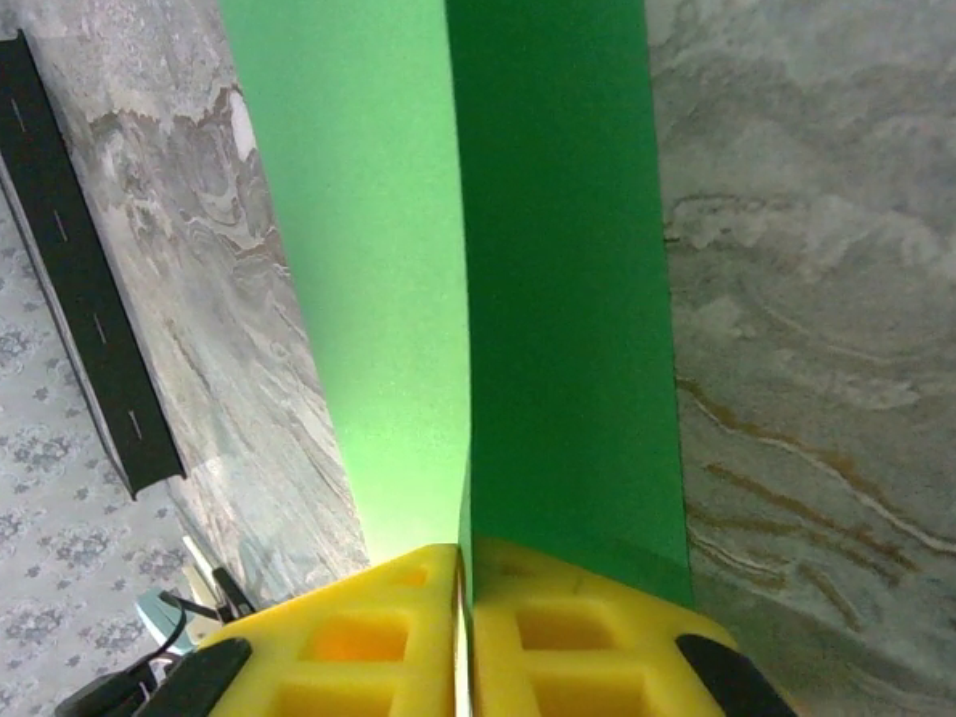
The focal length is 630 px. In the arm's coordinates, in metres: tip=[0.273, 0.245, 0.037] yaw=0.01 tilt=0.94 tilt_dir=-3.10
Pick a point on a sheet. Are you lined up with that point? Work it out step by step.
Sheet: pixel (551, 235)
Spot straight below the gripper: (514, 539)
Error right in the picture ≈ -0.001 m
Error up in the picture ≈ 0.048 m
Picture right, in the arm's axes = (cos(yaw), sin(yaw)) = (cos(0.01), sin(0.01)) = (1.000, 0.010)
Picture up, in the arm's axes = (-sin(yaw), cos(yaw)) = (-0.010, 1.000)
Move = error right × picture right + error up × picture up = -0.001 × (1.000, 0.010) + 0.048 × (-0.010, 1.000) = (-0.001, 0.048) m
Target = tip + move = (0.273, 0.245) + (-0.001, 0.048) = (0.272, 0.293) m
Distance to move = √((-0.001)² + 0.048²) = 0.048 m
Lined up (within 0.02 m)? 0.048 ≥ 0.02, so no
